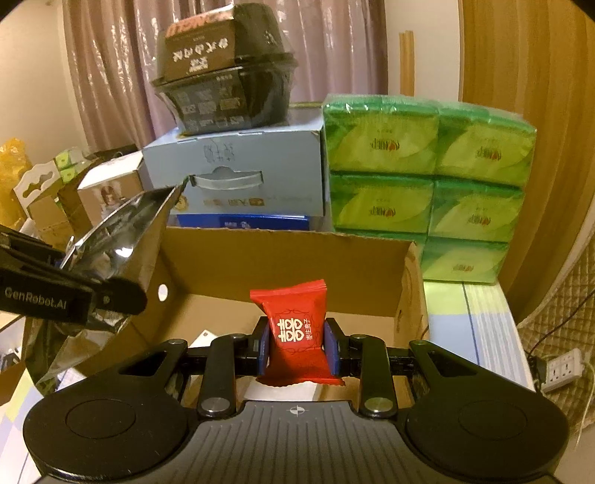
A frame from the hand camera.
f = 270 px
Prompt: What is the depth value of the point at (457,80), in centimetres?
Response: 36.4

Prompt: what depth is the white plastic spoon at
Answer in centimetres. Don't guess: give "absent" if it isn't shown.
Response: absent

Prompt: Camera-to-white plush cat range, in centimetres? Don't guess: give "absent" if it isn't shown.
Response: absent

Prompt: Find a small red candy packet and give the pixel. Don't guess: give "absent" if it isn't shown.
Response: (293,331)

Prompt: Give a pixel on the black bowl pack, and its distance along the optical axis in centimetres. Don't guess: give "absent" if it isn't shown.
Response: (222,75), 26.3 cm

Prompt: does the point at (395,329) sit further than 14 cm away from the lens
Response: yes

